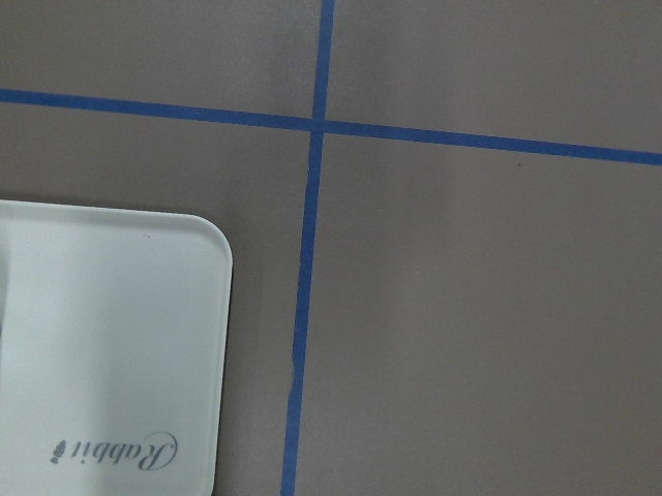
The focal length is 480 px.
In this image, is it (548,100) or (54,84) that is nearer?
(54,84)

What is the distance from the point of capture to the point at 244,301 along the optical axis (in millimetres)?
360

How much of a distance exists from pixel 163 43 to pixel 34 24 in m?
0.098

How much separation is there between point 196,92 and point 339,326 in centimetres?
21.1

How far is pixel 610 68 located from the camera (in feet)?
1.291

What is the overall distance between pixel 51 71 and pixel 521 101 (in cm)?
36.8

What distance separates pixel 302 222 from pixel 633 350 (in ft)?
0.930

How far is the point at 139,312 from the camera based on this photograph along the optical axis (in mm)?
352

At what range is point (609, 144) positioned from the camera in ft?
1.278

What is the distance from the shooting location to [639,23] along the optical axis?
0.398 m

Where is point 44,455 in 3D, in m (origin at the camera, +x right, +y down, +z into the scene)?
(-0.205, 0.150, 0.340)

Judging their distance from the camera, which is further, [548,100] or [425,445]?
[548,100]

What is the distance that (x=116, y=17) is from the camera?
36.6 centimetres

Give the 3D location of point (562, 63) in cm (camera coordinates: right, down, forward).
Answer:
(19.0, -15.0, 39.1)

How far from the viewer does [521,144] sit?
0.384 metres

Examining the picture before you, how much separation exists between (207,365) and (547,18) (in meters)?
0.389

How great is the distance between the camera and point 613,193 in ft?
1.270

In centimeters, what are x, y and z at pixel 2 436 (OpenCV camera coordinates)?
(-23.5, 13.6, 33.9)

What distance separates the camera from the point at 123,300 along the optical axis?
13.84 inches

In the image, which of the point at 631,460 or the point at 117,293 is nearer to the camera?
the point at 117,293

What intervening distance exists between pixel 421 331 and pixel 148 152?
250mm
